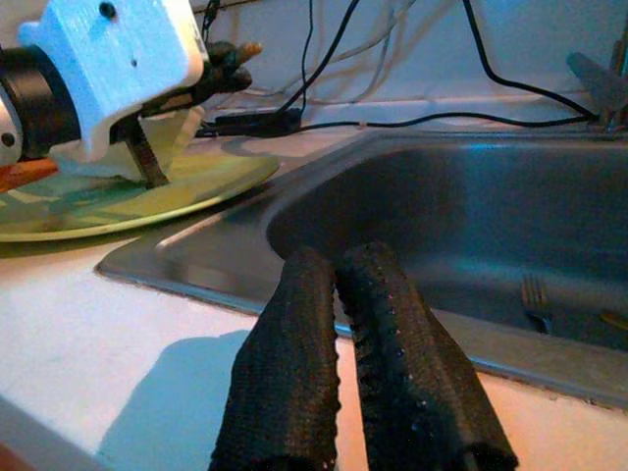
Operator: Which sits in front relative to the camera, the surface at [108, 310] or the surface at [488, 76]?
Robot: the surface at [108, 310]
